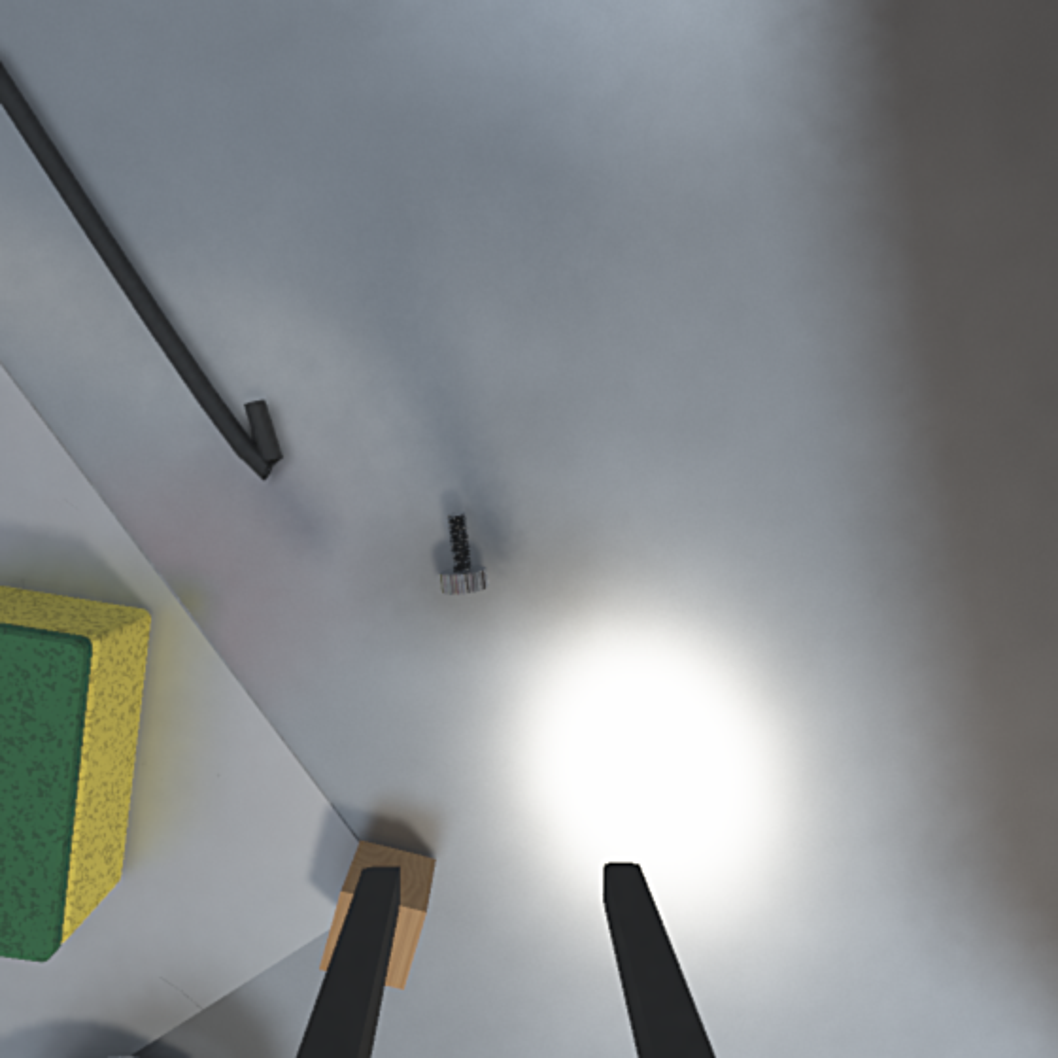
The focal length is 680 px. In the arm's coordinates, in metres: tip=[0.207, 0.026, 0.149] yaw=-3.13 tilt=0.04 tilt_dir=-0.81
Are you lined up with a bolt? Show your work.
Bolt: pixel (461, 562)
Where the gripper would land: (505, 709)
Offset right in the image: about -0.013 m
Offset up in the image: about 0.049 m
Image right, in the arm's axes = (cos(yaw), sin(yaw)) = (cos(-3.13), sin(-3.13)) = (-1.000, -0.012)
Image up, in the arm's axes = (-sin(yaw), cos(yaw)) = (0.012, -1.000)
Move = offset right * image right + offset up * image up = -0.013 * (-1.000, -0.012) + 0.049 * (0.012, -1.000) = (0.014, -0.049) m
Goal = tip + move = (0.207, 0.026) + (0.014, -0.049) = (0.221, -0.023) m
Length of the move = sqrt(0.014^2 + (-0.049)^2) = 0.051 m
Lined up (within 0.02 m)? 0.051 >= 0.02, so no
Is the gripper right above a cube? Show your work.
Cube: pixel (410, 904)
Where the gripper would land: (505, 709)
Offset right in the image: about -0.028 m
Offset up in the image: about -0.050 m
Image right, in the arm's axes = (cos(yaw), sin(yaw)) = (cos(-3.13), sin(-3.13)) = (-1.000, -0.012)
Image up, in the arm's axes = (-sin(yaw), cos(yaw)) = (0.012, -1.000)
Move = offset right * image right + offset up * image up = -0.028 * (-1.000, -0.012) + (-0.050) * (0.012, -1.000) = (0.027, 0.050) m
Goal = tip + move = (0.207, 0.026) + (0.027, 0.050) = (0.234, 0.076) m
Length of the move = sqrt(0.027^2 + 0.050^2) = 0.057 m
Lined up (within 0.02 m)? 0.057 >= 0.02, so no
